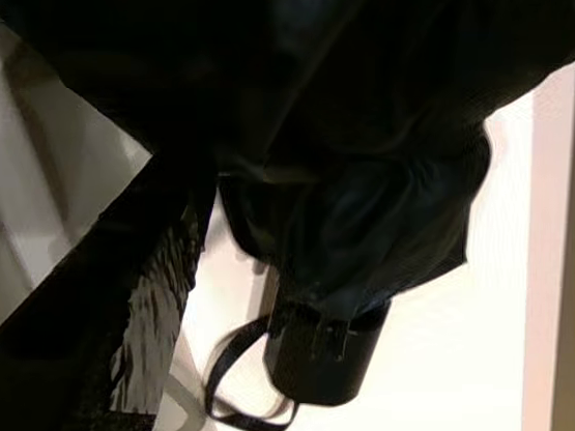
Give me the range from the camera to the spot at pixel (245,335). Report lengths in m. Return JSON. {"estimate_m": 0.265}
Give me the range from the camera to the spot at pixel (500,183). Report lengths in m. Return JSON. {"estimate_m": 0.234}
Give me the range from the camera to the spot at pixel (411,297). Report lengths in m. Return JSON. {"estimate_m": 0.262}
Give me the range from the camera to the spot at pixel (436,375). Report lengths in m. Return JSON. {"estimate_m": 0.288}
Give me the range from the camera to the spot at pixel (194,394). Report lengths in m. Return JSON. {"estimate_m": 0.280}
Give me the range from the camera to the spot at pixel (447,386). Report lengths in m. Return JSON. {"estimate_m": 0.293}
